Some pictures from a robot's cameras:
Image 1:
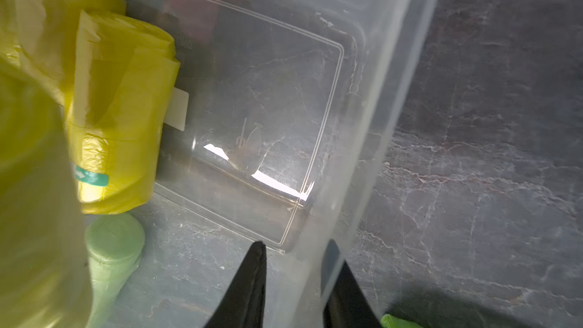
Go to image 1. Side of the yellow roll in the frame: left.
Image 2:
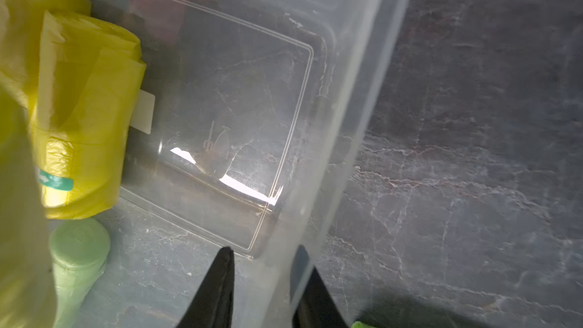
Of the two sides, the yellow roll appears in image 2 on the left.
